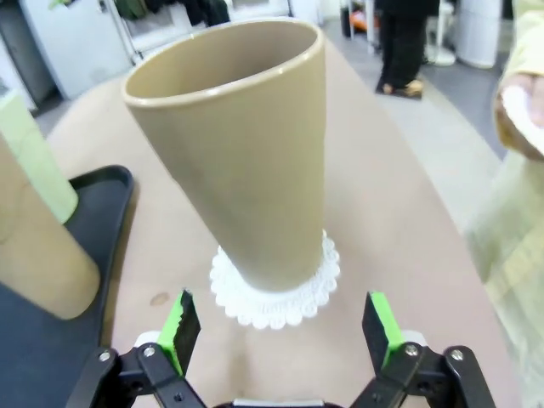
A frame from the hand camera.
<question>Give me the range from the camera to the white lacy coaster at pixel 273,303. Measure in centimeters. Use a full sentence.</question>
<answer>In camera coordinates, the white lacy coaster at pixel 273,303 has a depth of 20.4 centimeters.</answer>
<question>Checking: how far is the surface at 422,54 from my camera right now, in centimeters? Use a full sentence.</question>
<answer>From where the picture was taken, the surface at 422,54 is about 167.5 centimeters away.</answer>
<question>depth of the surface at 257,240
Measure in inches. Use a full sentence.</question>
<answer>From the viewpoint of this photo, the surface at 257,240 is 5.9 inches away.</answer>
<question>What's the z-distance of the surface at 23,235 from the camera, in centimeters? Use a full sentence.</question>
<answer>From the lens, the surface at 23,235 is about 15.5 centimeters away.</answer>
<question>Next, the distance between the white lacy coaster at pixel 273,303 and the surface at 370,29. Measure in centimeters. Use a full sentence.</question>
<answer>Between the white lacy coaster at pixel 273,303 and the surface at 370,29, the distance is 271.2 centimeters.</answer>
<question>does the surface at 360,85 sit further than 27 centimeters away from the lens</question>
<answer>Yes.</answer>
